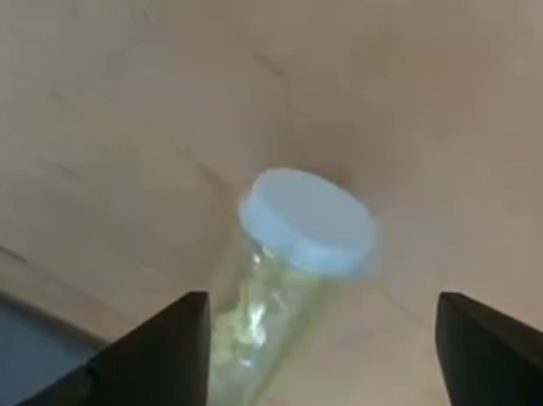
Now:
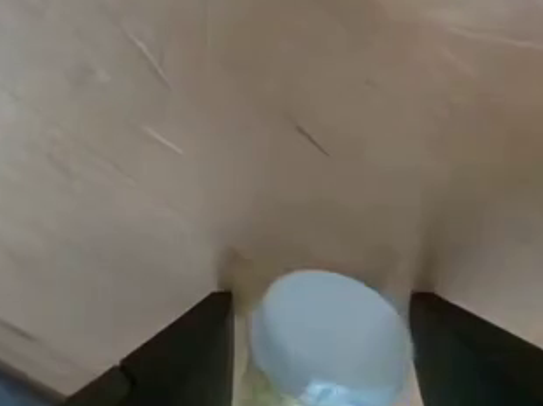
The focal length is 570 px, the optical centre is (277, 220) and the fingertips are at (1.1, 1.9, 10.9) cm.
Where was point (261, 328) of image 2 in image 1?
[250, 209]
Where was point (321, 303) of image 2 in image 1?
[298, 191]
